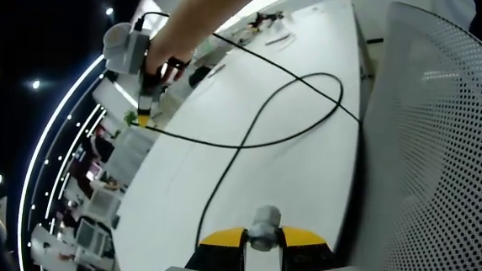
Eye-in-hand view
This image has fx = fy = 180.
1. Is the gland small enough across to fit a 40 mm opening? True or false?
True.
